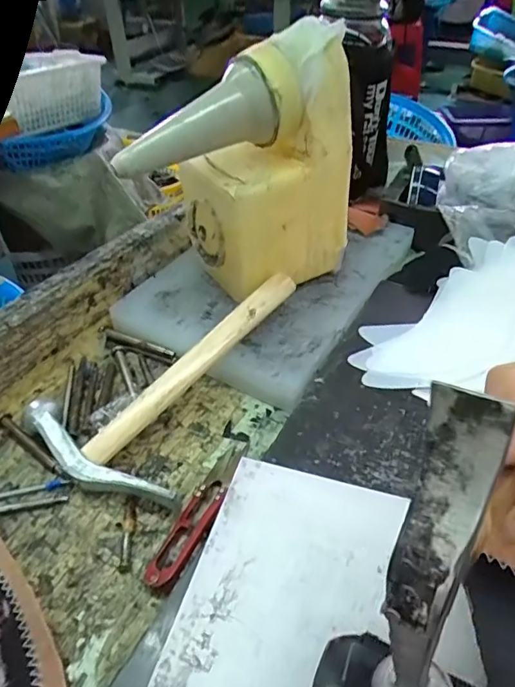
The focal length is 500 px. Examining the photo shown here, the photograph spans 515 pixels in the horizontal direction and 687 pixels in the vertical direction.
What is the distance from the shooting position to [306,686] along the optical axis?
0.735ft

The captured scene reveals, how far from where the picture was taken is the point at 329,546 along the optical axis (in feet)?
0.896

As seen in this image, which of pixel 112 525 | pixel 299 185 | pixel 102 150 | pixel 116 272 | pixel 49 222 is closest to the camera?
pixel 112 525

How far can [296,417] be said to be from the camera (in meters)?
0.378

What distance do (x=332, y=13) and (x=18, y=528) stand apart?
0.624 metres

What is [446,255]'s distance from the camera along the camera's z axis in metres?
0.514

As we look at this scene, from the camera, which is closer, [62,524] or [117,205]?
[62,524]

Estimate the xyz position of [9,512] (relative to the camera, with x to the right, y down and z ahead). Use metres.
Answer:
(-0.172, 0.117, 0.348)

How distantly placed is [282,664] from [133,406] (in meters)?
0.208

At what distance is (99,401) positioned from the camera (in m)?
0.427

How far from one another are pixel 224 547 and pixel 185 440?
5.19 inches

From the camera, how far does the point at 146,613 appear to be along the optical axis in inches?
11.82

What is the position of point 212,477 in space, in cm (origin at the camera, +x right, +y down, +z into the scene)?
(-3.3, 9.8, 36.9)

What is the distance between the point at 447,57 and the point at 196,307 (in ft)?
8.410

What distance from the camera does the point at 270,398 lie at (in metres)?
0.421

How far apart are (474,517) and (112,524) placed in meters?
0.258

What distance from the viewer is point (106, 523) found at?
1.125ft

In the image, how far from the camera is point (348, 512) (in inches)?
11.37

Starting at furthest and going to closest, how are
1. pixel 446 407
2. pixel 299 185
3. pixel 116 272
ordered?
1. pixel 116 272
2. pixel 299 185
3. pixel 446 407

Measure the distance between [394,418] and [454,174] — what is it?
0.360m

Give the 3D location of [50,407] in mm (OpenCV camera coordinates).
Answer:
(-160, 50, 389)

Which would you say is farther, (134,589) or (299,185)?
(299,185)

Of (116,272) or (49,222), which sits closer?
(116,272)
